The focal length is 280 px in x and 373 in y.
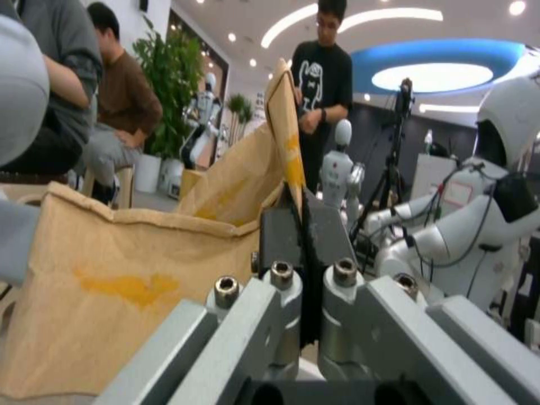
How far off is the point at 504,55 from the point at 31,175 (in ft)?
16.88

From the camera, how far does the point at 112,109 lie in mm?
1816

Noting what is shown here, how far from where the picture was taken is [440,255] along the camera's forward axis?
80.8 cm

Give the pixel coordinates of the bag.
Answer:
(113,293)

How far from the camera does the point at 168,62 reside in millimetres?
3209

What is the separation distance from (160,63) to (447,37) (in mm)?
4095

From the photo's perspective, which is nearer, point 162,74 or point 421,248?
point 421,248

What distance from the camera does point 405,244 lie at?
2.798 feet

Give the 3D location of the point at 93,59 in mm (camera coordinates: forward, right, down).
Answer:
(1185, -783, -471)

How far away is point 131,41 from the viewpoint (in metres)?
3.33

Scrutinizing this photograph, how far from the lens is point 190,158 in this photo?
3.33 metres

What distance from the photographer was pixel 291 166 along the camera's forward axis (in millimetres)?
134

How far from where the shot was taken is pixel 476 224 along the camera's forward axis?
760 millimetres

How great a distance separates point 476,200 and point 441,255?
0.508 ft

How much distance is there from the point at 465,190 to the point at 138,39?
11.727 ft

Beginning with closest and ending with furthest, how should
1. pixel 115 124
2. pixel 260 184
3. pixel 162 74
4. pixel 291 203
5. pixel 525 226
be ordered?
pixel 291 203, pixel 260 184, pixel 525 226, pixel 115 124, pixel 162 74

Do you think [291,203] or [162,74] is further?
[162,74]

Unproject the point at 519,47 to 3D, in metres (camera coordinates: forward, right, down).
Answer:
(3.686, 3.356, -1.578)
